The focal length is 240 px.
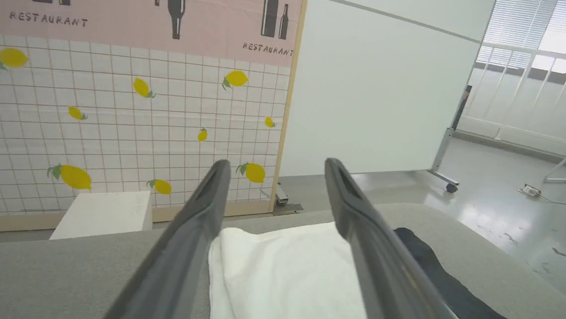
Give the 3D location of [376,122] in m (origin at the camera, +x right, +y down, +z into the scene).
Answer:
(0.492, -0.195, 1.305)

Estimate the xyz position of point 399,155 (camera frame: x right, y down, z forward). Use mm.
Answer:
(682, -25, 1471)

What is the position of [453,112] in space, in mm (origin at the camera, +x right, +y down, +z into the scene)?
(1003, -279, 1462)

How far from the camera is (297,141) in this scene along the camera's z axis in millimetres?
1177

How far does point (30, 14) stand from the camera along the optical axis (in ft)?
1.74

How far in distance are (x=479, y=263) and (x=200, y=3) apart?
2.922ft

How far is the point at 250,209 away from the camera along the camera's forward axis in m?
1.04

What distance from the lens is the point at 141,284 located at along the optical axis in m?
0.06

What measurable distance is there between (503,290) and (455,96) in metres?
1.34

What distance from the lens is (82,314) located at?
25.4 centimetres

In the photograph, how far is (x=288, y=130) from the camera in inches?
44.40

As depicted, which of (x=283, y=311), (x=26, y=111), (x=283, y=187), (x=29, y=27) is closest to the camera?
(x=283, y=311)

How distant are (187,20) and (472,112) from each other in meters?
3.02

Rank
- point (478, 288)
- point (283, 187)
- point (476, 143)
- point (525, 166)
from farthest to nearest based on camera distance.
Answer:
1. point (476, 143)
2. point (525, 166)
3. point (283, 187)
4. point (478, 288)

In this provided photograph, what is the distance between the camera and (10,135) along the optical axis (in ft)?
2.05

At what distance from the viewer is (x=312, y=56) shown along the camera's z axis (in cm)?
102.2

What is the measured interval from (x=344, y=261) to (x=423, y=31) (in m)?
1.24

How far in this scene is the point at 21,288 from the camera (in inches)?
10.39

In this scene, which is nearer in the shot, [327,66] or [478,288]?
[478,288]

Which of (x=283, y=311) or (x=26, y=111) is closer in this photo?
(x=283, y=311)

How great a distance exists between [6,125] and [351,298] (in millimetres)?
961

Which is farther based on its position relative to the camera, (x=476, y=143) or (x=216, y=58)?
(x=476, y=143)

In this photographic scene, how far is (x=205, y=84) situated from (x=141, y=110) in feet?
0.70
